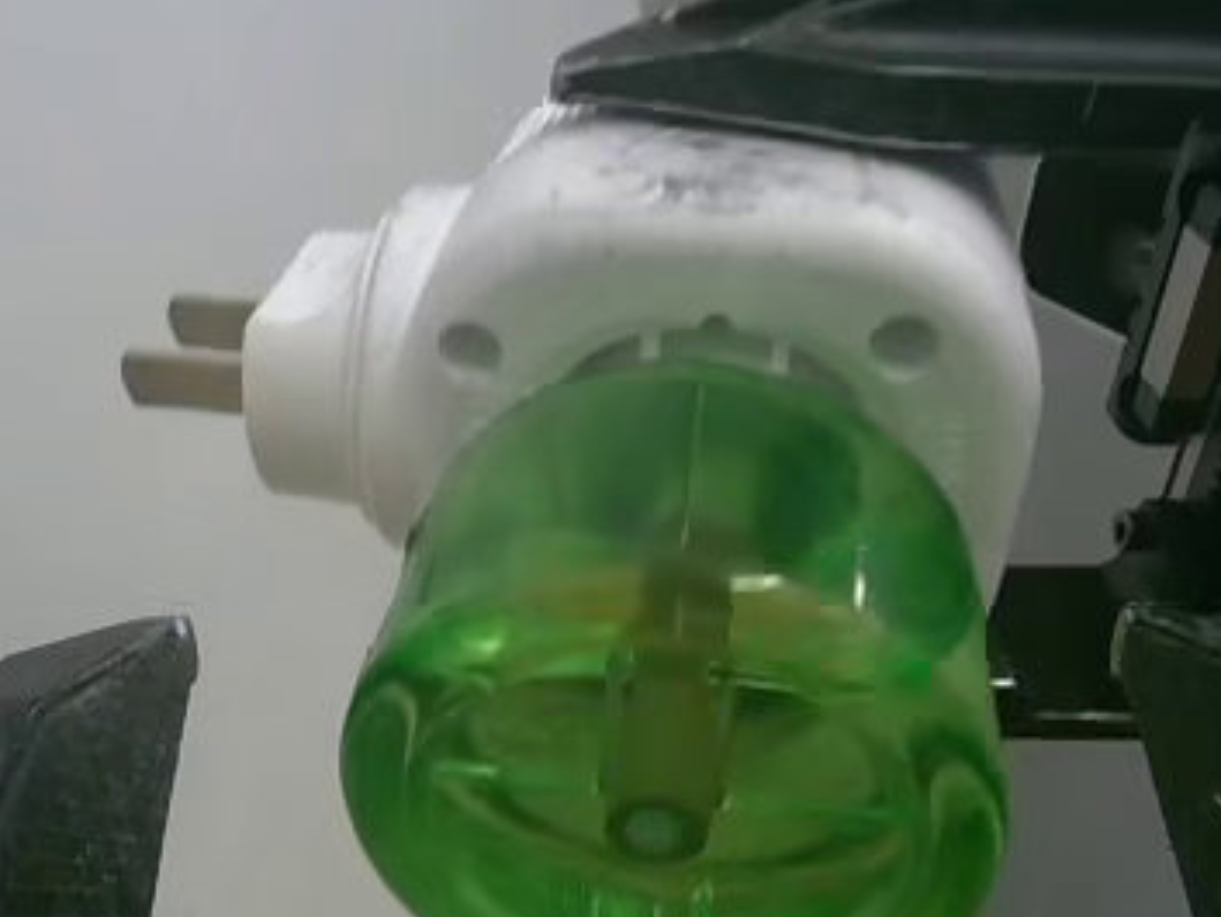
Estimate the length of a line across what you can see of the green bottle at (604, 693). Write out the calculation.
Actual span ≈ 4.2 cm
Edges: (357, 693), (987, 693)
Span in the image = 987 - 357 = 630 px
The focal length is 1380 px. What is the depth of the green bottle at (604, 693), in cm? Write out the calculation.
Distance = focal length * actual span / span in the image = 1380 * 4.2 / 630 = 9.2 cm
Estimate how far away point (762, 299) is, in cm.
10.2
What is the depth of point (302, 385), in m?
0.115
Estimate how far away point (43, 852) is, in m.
0.074
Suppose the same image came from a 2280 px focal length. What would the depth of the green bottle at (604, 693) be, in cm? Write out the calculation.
Distance = focal length * actual span / span in the image = 2280 * 4.2 / 630 = 15.2 cm
